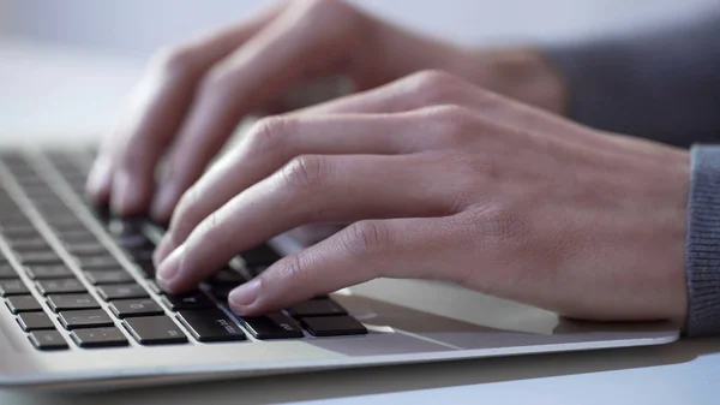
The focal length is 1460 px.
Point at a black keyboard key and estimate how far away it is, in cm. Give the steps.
Pixel: (210, 326)
Edges: (178, 316), (246, 338)
Size in pixels = sqrt((246 - 178)^2 + (338 - 316)^2) = 71 px
Physical size ≈ 1.7 cm
Distance = focal length * physical size / size in pixels = 1460 * 1.7 / 71 = 35.0 cm
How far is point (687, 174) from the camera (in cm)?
39.1
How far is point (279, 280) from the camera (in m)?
0.36
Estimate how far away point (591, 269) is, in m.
0.36
